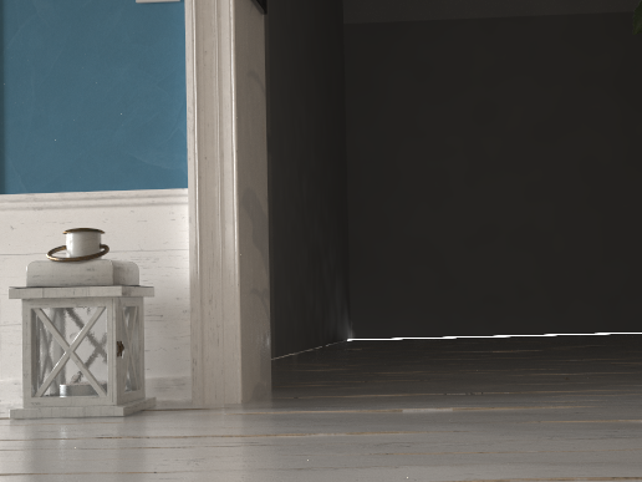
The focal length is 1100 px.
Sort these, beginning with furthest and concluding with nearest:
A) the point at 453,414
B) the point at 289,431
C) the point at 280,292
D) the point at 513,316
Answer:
the point at 513,316, the point at 280,292, the point at 453,414, the point at 289,431

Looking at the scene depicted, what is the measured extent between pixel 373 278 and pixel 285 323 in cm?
297

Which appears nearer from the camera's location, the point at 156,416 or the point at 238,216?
the point at 156,416

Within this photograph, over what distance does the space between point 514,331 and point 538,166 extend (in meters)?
1.37

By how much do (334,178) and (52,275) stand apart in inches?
220

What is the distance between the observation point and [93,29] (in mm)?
3190

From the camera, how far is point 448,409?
8.71 feet

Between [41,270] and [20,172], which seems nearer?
[41,270]

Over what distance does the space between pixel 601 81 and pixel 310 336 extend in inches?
141

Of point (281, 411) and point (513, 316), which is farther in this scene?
point (513, 316)

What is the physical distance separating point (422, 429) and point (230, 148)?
1147 millimetres

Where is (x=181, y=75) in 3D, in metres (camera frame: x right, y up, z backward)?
(-0.39, 0.46, -3.14)

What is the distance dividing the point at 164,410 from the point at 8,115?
3.19 feet

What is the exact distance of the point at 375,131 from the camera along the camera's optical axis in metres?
9.12

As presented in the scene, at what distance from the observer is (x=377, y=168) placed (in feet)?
29.9

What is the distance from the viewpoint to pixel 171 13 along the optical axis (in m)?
3.16

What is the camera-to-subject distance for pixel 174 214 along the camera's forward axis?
3.12 m

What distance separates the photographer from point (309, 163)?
7.17 m

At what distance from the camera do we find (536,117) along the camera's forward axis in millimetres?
8934

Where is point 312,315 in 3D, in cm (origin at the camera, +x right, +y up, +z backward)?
(-5, -48, -712)

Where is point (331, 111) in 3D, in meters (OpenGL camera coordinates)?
(0.08, 0.97, -8.32)

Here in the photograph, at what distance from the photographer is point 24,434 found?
2412mm

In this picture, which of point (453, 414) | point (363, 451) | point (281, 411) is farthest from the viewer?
point (281, 411)
